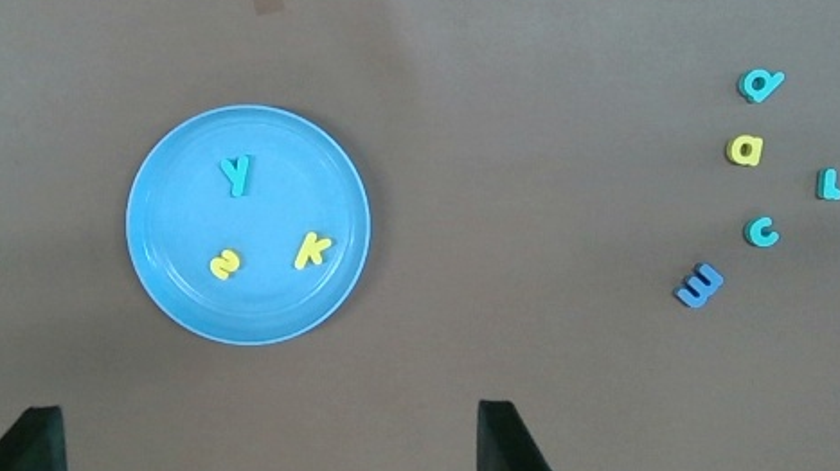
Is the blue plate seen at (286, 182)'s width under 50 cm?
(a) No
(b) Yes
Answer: b
